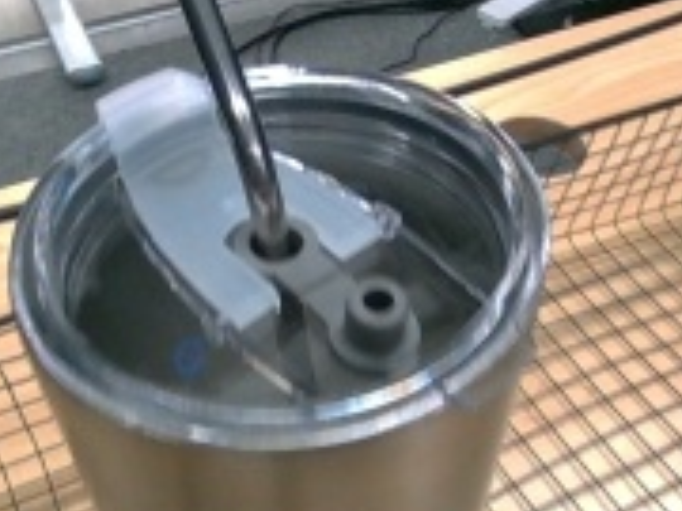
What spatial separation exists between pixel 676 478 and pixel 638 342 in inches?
2.39

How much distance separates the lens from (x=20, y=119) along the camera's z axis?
55.58 inches

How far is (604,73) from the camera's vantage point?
18.03 inches

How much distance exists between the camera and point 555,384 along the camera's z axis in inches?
12.18

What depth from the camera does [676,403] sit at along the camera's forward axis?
0.998ft

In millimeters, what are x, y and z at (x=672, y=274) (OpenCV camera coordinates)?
(140, 8, 352)

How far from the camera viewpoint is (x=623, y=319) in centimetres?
33.3

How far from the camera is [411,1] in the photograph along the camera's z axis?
1.631m

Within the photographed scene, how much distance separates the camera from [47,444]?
0.286m

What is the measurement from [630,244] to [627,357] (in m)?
0.066

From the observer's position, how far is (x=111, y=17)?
1625mm

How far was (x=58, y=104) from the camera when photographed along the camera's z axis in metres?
1.442

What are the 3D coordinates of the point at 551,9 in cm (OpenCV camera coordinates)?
(38.0, -44.6, 152.6)

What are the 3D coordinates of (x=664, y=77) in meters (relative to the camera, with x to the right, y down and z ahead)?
(0.176, -0.096, 0.456)
